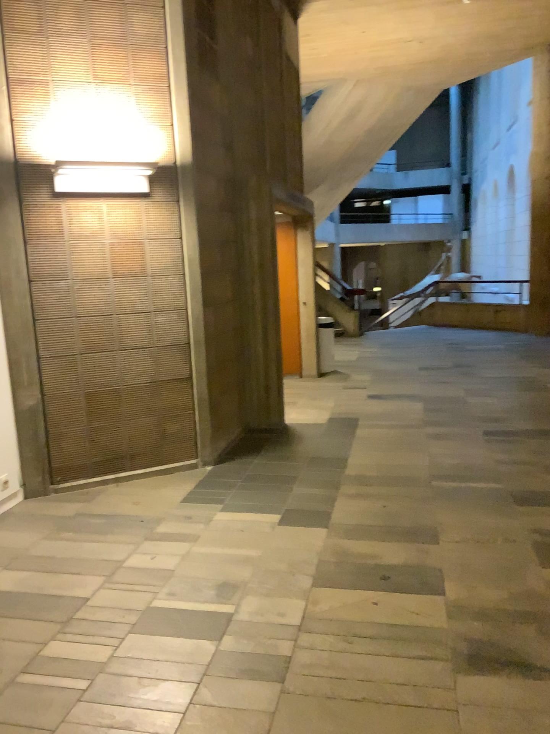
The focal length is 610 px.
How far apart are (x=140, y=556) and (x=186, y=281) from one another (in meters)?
1.98

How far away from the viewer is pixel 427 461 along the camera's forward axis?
445 cm

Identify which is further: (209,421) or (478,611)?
(209,421)

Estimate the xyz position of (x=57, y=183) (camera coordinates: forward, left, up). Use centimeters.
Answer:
(383, 136, 110)

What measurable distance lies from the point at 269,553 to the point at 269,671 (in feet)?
3.03

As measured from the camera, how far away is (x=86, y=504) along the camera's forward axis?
393cm

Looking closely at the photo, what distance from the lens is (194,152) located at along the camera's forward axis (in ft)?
14.8

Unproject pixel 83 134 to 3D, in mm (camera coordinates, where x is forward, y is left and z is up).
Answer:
(3998, 1249, 1467)

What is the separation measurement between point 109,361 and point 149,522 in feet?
3.97

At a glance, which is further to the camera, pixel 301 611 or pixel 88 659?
pixel 301 611

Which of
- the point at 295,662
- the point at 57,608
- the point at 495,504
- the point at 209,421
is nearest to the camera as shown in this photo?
the point at 295,662

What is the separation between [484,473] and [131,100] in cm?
347

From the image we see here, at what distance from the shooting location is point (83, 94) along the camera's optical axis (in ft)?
13.0

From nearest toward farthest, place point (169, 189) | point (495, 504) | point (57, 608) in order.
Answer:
point (57, 608), point (495, 504), point (169, 189)

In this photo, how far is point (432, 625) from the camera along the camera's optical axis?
8.17ft

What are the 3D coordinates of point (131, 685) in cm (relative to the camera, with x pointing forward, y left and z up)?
(221, 51, -118)

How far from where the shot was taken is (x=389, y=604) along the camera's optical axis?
2.65 metres

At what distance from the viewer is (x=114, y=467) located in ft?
14.4

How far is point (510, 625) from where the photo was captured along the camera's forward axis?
247 centimetres

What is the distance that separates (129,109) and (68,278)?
120cm

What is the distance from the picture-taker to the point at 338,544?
324 cm

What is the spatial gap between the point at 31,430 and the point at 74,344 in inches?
25.2

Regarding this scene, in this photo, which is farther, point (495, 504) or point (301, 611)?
point (495, 504)
